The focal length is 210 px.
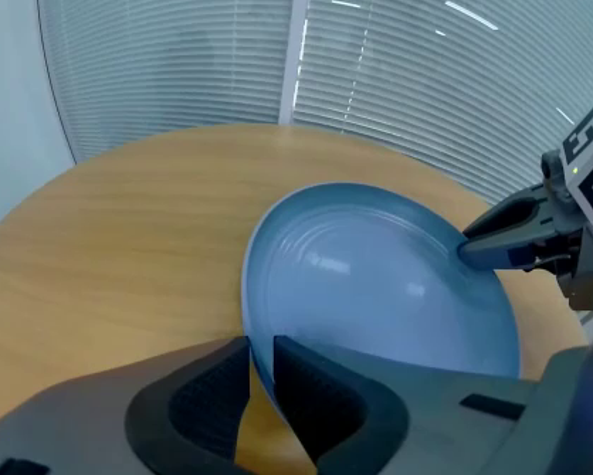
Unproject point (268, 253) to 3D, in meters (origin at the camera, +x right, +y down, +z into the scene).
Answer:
(-0.020, 0.011, 0.153)

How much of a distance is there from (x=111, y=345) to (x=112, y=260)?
88 millimetres

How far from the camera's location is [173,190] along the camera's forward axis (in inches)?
10.00

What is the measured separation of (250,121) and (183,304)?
0.631 m

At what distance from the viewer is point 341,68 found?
496 mm

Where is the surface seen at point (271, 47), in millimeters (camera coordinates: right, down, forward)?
(-50, -522, 471)

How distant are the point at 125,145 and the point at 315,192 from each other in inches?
16.37

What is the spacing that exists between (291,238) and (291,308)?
0.052m

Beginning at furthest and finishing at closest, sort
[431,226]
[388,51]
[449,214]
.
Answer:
[388,51], [449,214], [431,226]

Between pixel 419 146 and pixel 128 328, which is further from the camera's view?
pixel 419 146

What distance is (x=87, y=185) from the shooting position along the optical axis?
0.749ft

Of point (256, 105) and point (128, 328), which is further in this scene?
point (256, 105)

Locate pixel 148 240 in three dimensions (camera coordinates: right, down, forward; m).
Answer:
(-0.152, 0.003, 0.189)

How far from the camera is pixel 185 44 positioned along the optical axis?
1.524 feet

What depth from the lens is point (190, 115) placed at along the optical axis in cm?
62.1

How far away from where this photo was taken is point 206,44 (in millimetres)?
468

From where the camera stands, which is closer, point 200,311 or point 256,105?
point 200,311

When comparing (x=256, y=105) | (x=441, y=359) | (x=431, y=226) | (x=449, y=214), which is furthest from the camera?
(x=256, y=105)

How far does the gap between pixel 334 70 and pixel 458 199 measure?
0.450 meters

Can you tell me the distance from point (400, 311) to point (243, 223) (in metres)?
0.179

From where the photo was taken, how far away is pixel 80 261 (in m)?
0.149

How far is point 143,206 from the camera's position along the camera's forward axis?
0.729 ft

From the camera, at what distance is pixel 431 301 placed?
0.594 ft
